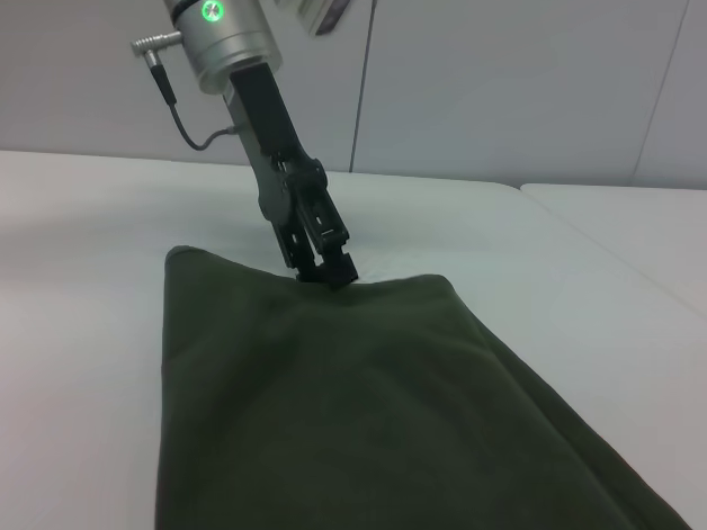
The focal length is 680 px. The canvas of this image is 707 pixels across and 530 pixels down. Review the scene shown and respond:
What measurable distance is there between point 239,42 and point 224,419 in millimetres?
246

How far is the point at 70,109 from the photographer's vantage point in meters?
0.706

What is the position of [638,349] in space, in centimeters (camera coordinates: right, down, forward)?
(20.0, 5.9, 48.1)

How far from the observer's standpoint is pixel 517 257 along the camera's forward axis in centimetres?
61.7

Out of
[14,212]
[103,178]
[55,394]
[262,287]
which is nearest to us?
[55,394]

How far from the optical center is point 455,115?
0.811m

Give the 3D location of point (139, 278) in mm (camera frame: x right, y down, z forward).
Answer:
(-152, 10, 487)

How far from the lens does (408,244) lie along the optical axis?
0.613 m

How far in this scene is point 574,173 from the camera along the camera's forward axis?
0.893m

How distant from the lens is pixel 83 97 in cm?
70.3

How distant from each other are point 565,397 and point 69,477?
273 mm

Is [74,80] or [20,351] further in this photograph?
[74,80]

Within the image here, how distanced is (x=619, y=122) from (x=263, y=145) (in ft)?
1.915

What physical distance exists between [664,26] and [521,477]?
2.294 feet

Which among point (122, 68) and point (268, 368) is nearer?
point (268, 368)

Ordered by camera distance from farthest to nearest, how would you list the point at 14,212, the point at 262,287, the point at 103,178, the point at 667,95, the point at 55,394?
the point at 667,95
the point at 103,178
the point at 14,212
the point at 262,287
the point at 55,394

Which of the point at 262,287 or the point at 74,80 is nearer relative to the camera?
the point at 262,287

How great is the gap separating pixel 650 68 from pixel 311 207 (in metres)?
0.588

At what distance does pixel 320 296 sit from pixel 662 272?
34.1 cm

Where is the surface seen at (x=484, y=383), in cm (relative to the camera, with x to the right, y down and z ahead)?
(7.4, 6.7, 38.5)

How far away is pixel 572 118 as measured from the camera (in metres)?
0.854

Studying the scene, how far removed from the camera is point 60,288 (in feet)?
1.506

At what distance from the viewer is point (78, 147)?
2.379 ft
